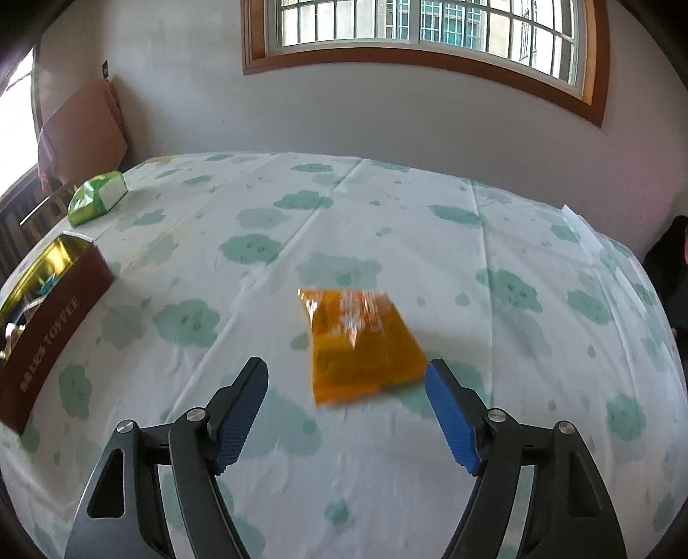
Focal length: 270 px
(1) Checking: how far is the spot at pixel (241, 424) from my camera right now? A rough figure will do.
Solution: 8 centimetres.
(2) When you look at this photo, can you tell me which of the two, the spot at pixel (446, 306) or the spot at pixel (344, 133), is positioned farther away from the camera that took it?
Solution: The spot at pixel (344, 133).
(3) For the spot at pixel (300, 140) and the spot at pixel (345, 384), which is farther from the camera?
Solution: The spot at pixel (300, 140).
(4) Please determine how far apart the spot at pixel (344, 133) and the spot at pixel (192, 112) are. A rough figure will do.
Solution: 100 centimetres.
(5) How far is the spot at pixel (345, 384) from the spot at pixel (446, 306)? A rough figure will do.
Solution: 10 centimetres.
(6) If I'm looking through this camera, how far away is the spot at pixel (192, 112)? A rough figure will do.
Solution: 111 centimetres.
